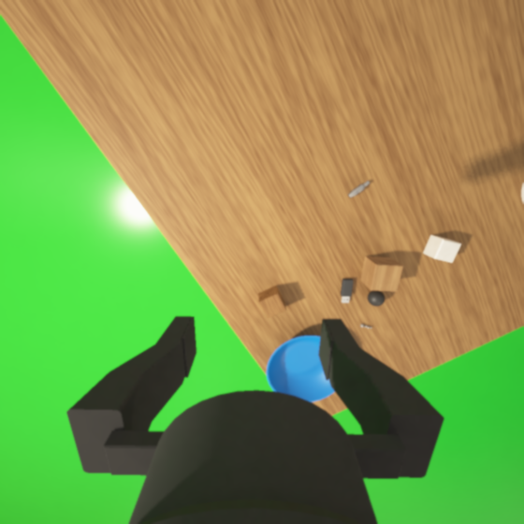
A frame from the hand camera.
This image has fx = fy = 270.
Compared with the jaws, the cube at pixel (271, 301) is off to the right.
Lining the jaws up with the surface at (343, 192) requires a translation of 12 cm to the right and 5 cm up.
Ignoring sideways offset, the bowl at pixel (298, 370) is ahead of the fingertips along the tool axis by 27 cm.
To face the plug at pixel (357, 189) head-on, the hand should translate 14 cm to the right and 6 cm up.
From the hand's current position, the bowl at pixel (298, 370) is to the right.
